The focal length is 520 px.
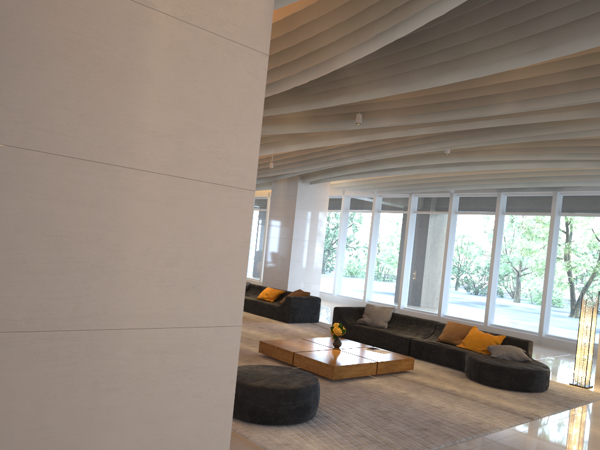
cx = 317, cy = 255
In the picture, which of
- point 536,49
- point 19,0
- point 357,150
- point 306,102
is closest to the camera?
point 19,0

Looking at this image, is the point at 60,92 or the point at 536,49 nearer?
the point at 60,92

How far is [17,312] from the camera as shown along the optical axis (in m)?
1.78

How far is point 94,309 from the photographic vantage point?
6.41 ft

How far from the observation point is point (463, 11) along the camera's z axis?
15.5 feet

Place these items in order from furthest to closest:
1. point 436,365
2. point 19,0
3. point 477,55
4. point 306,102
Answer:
point 436,365
point 306,102
point 477,55
point 19,0

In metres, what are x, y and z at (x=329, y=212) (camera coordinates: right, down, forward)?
(0.39, -1.43, 17.70)

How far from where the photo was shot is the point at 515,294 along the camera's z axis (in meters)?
12.6

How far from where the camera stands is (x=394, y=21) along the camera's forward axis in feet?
14.3

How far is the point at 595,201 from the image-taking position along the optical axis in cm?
1136

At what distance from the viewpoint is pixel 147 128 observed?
2.03 meters

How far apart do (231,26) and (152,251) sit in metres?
1.03

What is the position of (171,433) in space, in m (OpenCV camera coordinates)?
(-0.62, 0.76, 2.20)

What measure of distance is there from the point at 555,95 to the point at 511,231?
740cm

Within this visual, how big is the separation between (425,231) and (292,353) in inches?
338

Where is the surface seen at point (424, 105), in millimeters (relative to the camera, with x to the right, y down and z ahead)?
(1409, -1974, 6874)

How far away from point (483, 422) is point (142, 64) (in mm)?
4863

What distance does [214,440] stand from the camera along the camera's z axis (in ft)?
7.68

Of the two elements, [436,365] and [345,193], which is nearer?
[436,365]

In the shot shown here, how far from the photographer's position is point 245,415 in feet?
15.3

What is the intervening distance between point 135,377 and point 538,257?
11.7 meters

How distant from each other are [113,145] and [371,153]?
8.40 metres

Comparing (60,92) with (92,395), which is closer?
(60,92)
